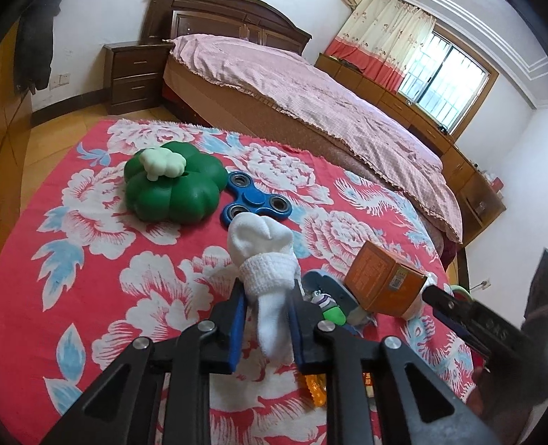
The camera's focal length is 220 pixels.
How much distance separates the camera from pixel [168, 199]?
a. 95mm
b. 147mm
b
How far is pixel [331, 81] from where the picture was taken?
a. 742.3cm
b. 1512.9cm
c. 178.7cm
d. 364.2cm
c
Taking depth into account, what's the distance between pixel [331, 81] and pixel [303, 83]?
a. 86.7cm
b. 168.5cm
a
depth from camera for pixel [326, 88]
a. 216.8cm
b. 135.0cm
b
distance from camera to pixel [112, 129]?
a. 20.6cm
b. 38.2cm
a
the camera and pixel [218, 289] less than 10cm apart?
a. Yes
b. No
b
